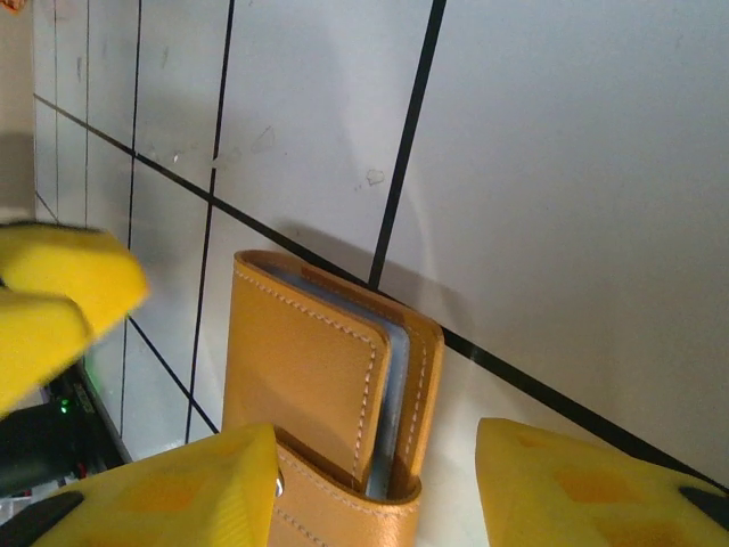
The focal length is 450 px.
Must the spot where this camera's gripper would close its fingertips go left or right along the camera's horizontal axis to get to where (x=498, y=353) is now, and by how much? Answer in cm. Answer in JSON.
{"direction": "right", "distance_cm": 2.7}

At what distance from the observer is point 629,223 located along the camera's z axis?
0.251 feet

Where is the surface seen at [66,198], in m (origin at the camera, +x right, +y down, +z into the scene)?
(-0.253, -0.068, 0.379)

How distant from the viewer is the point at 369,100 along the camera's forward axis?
0.12 m

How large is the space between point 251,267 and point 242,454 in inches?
2.59

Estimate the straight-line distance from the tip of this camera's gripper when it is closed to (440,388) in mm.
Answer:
24

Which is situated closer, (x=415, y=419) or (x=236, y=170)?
(x=415, y=419)

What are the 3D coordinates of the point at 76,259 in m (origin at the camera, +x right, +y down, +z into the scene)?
(-0.103, -0.007, 0.160)

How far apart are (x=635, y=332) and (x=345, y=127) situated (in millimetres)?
88

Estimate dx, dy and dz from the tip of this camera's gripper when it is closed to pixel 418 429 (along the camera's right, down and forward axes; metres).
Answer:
(0.010, 0.000, 0.010)

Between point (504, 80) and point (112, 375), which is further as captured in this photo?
point (112, 375)

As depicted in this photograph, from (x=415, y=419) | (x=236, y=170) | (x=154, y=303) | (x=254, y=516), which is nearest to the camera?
(x=254, y=516)

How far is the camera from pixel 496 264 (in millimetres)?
95

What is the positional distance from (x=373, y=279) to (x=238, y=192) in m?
0.08

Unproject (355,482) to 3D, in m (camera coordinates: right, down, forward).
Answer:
(-0.002, 0.049, 0.107)

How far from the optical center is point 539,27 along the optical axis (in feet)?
0.28

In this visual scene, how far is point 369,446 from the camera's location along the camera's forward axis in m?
0.10

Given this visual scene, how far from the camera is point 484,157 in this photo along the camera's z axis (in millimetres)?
96

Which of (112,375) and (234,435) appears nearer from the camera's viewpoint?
(234,435)

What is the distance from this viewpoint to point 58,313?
0.406 feet

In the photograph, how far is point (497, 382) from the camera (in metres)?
0.10

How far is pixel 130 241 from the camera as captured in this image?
0.874ft

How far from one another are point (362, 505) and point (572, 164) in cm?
8.6

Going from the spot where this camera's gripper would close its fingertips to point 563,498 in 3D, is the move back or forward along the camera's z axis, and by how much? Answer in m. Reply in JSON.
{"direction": "back", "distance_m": 0.032}

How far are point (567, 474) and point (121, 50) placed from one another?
29.7 cm

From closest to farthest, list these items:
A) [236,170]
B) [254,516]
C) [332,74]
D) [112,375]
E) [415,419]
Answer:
[254,516] < [415,419] < [332,74] < [236,170] < [112,375]
